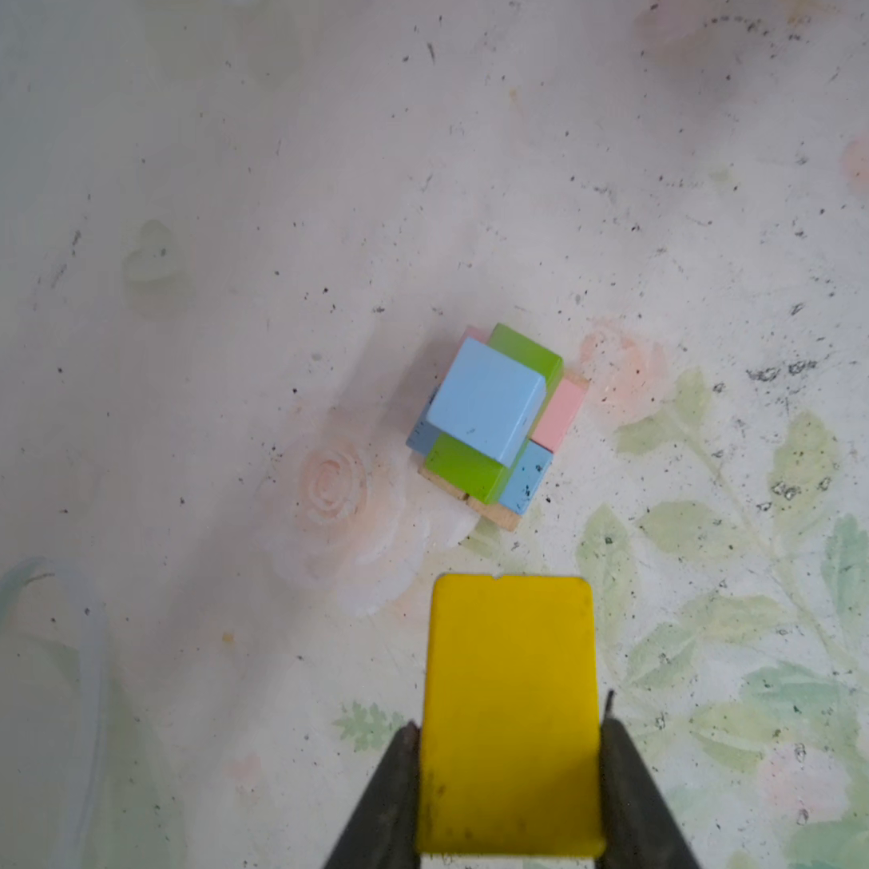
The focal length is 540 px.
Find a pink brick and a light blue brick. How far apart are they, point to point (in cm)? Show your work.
Pink brick: pixel (568, 397), depth ≈ 23.4 cm
Light blue brick: pixel (489, 400), depth ≈ 17.6 cm
Offset in the image plane ≈ 3.3 cm
Depth offset = 23.4 − 17.6 = 5.8 cm
Total distance = √(offset in the image plane² + depth offset²) = √(3.3² + 5.8²) = 6.7 cm
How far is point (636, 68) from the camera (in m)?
0.28
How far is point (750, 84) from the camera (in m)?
0.27
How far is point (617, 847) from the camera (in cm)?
7.6
